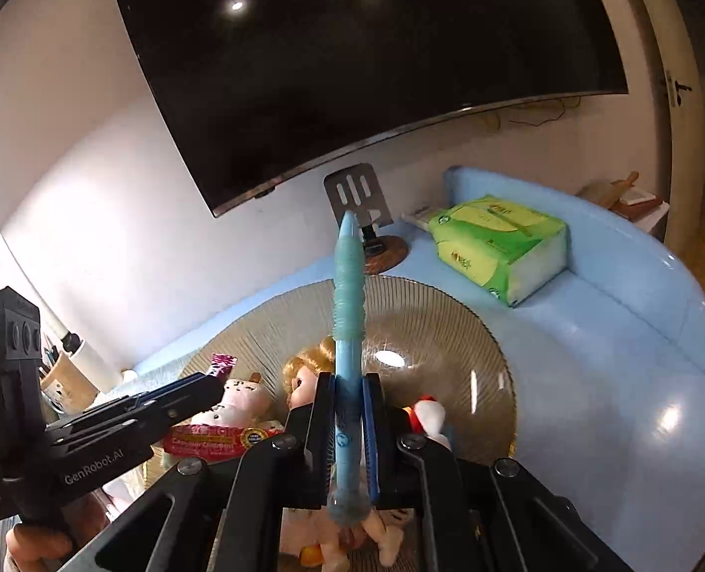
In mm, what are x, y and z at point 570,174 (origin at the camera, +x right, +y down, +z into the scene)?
(494, -262, 529)

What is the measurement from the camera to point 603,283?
0.22 m

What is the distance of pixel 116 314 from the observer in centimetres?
37.9

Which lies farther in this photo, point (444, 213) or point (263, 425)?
point (444, 213)

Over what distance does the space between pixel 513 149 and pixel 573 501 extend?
54.0cm

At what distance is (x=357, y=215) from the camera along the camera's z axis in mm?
369

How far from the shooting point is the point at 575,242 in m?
0.24

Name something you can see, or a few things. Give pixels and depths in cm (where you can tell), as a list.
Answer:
- light blue pen (348, 362): 11.8 cm
- green tissue pack (500, 242): 24.8 cm
- blue tabletop (614, 362)

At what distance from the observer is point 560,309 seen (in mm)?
232

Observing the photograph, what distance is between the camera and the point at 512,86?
319 mm

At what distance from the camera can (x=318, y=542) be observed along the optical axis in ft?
0.36

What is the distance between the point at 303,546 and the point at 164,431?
0.317 feet

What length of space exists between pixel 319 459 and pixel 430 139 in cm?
45.8

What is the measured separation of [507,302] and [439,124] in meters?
0.31

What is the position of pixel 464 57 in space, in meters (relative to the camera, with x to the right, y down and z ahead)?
(0.141, -0.291, 0.286)

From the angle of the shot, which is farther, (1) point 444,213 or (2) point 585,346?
(1) point 444,213

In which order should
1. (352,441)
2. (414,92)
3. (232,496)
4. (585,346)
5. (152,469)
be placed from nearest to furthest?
(232,496) → (352,441) → (152,469) → (585,346) → (414,92)

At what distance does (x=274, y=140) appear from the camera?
28.1 centimetres
